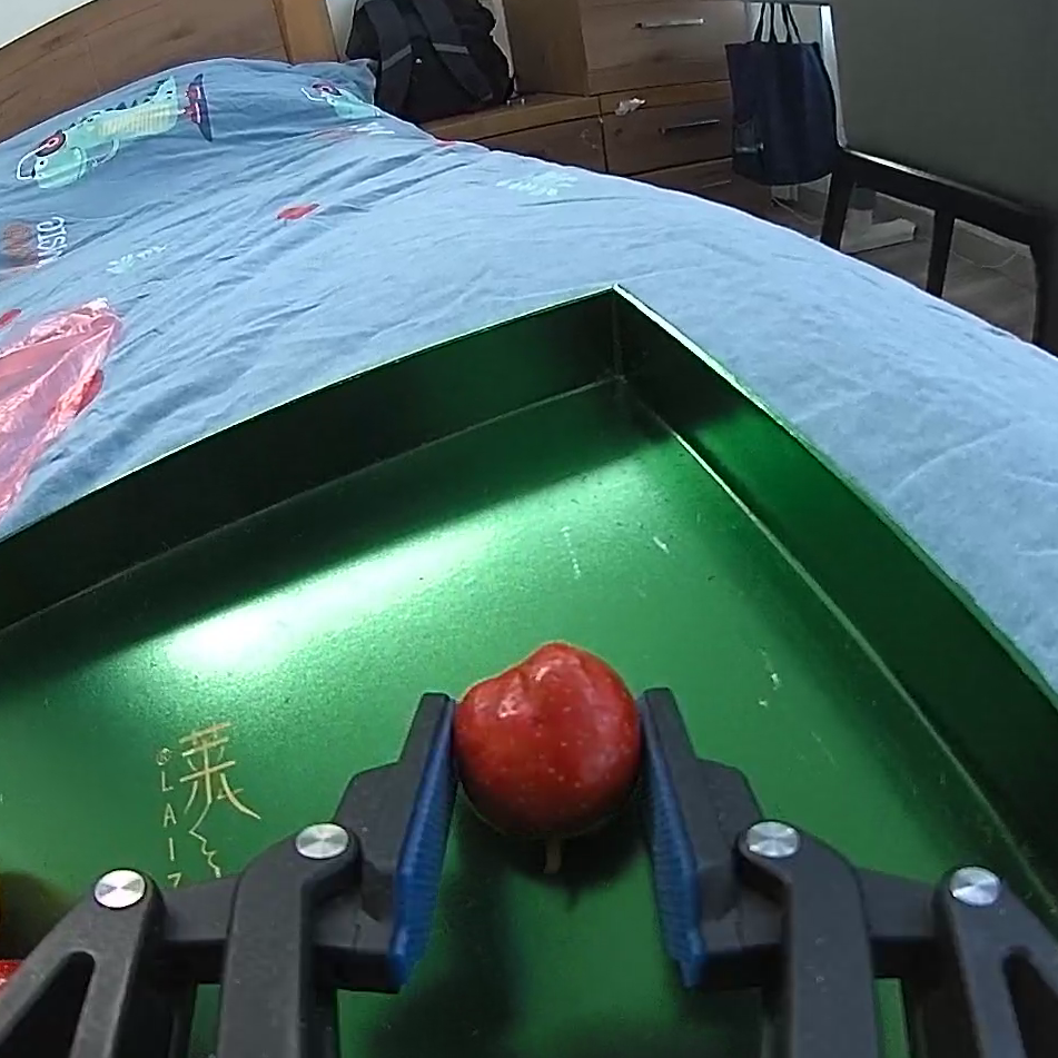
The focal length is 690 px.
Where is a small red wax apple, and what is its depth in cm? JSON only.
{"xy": [549, 733], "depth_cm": 10.1}
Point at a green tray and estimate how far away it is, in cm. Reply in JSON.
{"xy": [239, 619], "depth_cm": 17.0}
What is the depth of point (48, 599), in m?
0.18
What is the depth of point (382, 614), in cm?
16.3
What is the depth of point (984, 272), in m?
1.34
